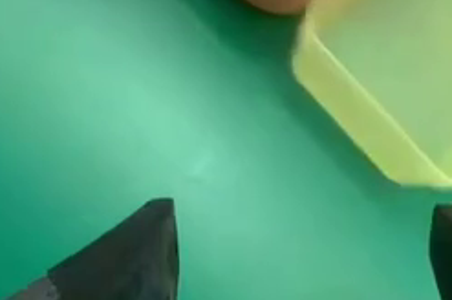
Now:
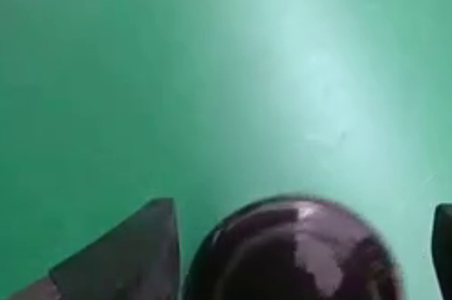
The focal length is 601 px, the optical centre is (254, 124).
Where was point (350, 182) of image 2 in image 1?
out of view
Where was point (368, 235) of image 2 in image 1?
out of view
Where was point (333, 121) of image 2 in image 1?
out of view
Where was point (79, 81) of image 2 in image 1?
out of view
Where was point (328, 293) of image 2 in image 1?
out of view
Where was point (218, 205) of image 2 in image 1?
out of view
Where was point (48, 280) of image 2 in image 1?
on the gripper
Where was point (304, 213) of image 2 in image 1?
out of view
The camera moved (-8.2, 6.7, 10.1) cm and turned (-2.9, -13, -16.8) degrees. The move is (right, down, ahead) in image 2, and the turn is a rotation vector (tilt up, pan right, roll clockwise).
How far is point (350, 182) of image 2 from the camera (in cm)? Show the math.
Match in image 1: out of view, so can't triangulate
Depth: about 22.6 cm
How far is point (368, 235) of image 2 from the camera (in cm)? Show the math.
Match in image 1: out of view, so can't triangulate
Depth: about 12.0 cm
